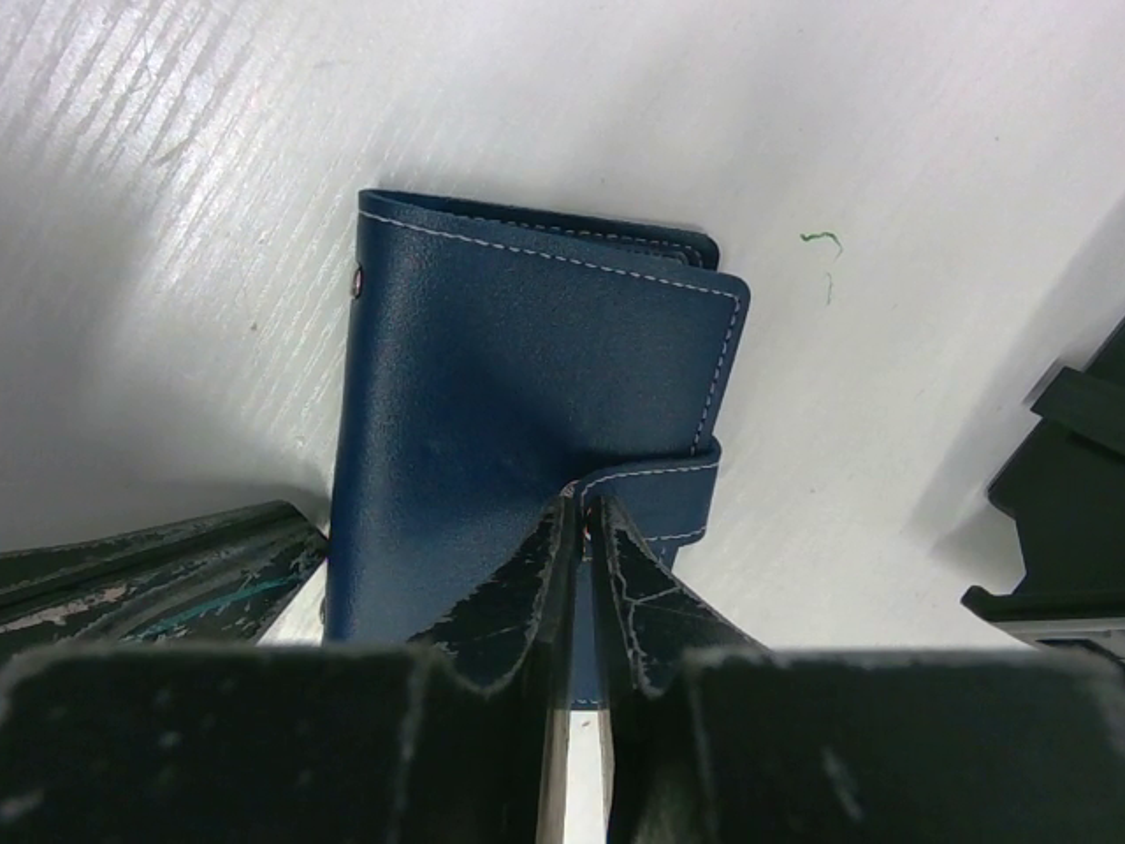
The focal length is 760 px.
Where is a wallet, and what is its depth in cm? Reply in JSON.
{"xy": [547, 324], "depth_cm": 14.5}
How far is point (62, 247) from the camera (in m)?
0.134
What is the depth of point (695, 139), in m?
0.154
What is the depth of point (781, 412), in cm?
18.3
